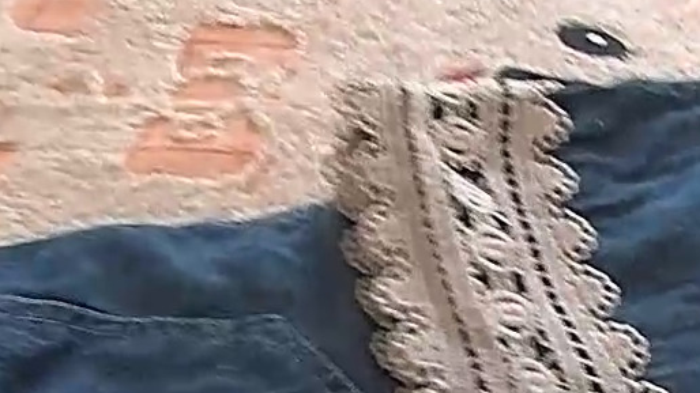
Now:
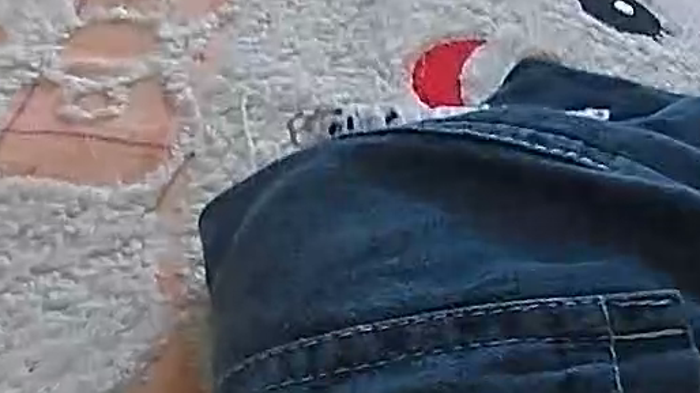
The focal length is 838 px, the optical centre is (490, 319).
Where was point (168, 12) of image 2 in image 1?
[247, 69]
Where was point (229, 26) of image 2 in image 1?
[293, 75]
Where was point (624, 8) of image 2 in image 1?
[596, 40]
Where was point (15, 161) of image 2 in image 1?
[144, 166]
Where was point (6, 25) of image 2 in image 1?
[128, 83]
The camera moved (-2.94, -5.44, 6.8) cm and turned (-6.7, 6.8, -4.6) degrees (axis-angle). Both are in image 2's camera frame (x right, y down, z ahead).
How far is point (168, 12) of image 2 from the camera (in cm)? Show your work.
Match in image 1: (247, 69)
Lens distortion: too large to triangulate
Depth by eye ~ 21.6 cm
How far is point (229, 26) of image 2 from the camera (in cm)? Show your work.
Match in image 1: (293, 75)
Lens distortion: too large to triangulate
Depth by eye ~ 21.9 cm
